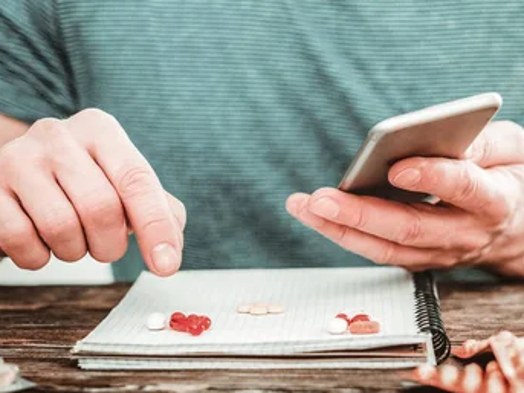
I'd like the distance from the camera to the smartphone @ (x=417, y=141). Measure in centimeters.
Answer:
Roughly 61.4 cm.
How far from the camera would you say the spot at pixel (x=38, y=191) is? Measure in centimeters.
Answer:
Roughly 62.5 cm.
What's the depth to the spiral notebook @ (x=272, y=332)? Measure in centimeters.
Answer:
Roughly 59.3 cm.
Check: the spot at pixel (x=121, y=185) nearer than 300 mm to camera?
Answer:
No.
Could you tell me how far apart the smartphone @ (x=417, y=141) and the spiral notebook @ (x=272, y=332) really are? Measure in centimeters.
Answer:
Roughly 14.0 cm.
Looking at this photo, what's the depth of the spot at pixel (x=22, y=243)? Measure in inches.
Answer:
Roughly 25.3 in.
